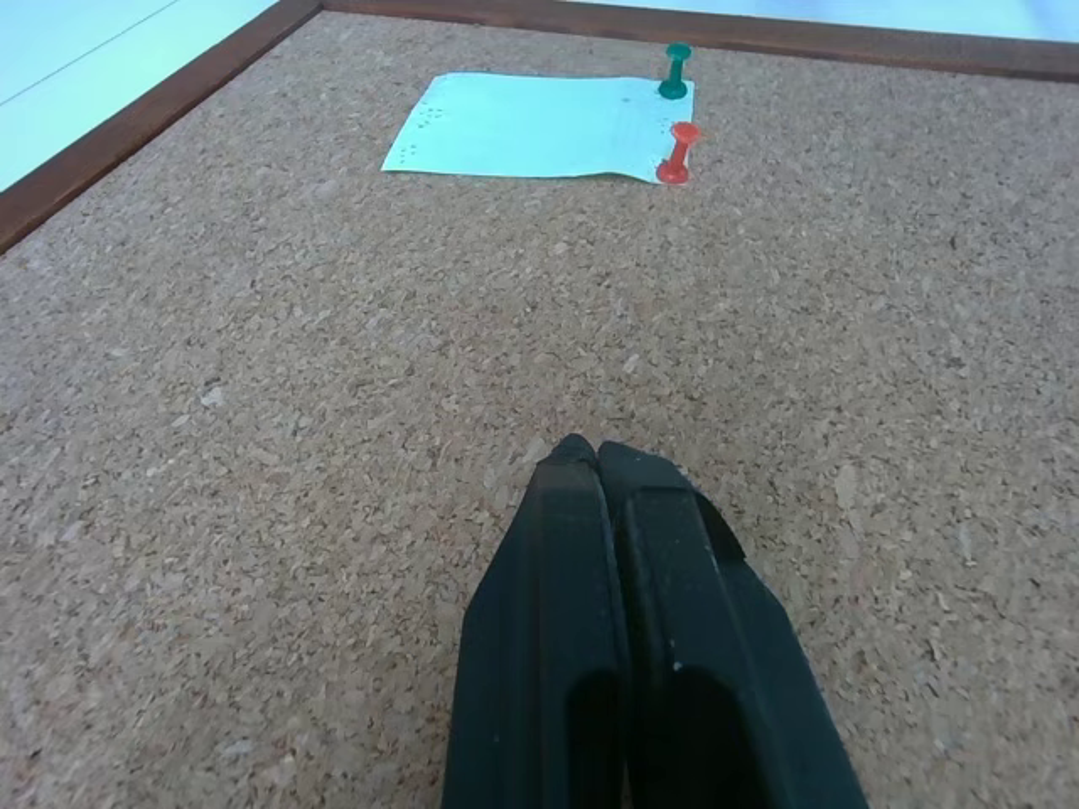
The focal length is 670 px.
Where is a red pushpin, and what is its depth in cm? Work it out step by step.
Pixel: (676, 152)
Edges: (669, 184), (690, 122)
Size in the image = √((690 − 669)² + (184 − 122)²) = 65 px
Real size ≈ 1.4 cm
Depth = focal length × real size / size in the image = 670 × 1.4 / 65 = 14.4 cm
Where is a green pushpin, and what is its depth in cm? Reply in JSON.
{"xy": [676, 69], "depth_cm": 17.8}
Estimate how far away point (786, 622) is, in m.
0.068
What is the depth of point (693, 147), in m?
0.163
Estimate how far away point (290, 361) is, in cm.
12.6
